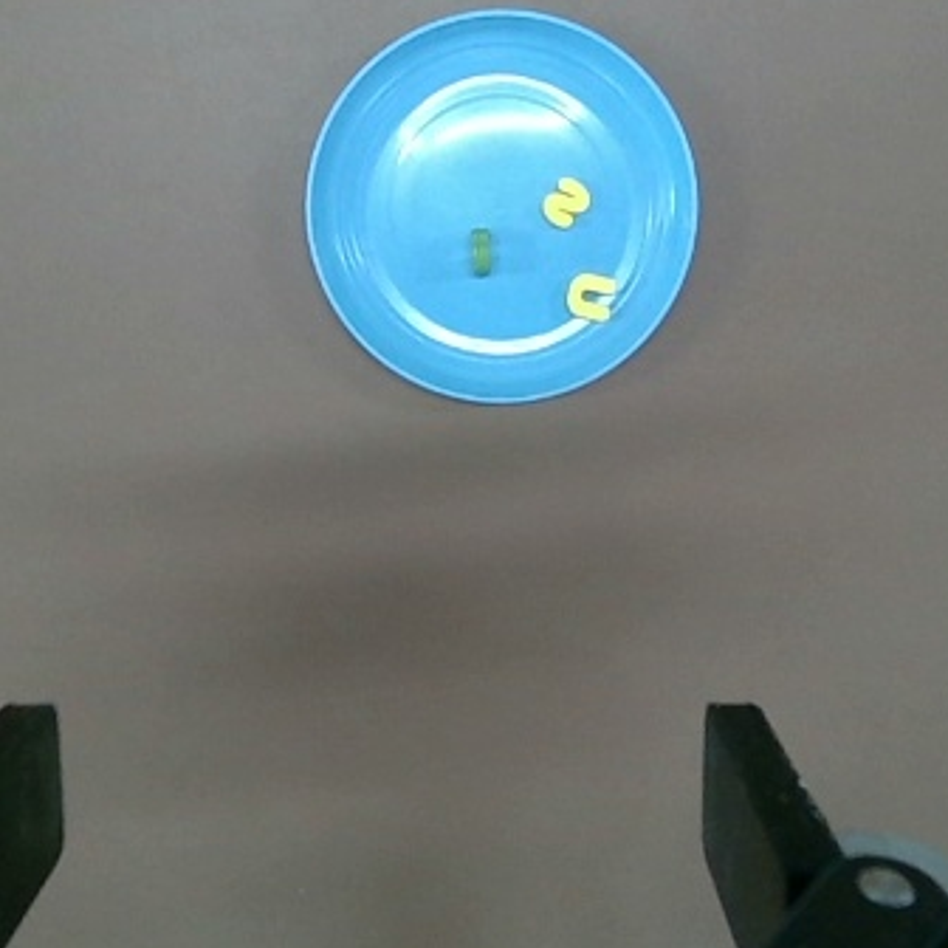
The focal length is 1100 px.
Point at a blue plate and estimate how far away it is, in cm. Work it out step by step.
Location: (506, 167)
Edges: (308, 207), (698, 207)
Size in pixels = 698 − 308 = 390 px
Physical size ≈ 19.8 cm
Depth = focal length × physical size ÷ size in pixels = 1100 × 19.8 ÷ 390 = 55.8 cm
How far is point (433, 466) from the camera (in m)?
0.59
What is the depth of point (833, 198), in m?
0.58
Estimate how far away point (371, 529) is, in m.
0.59
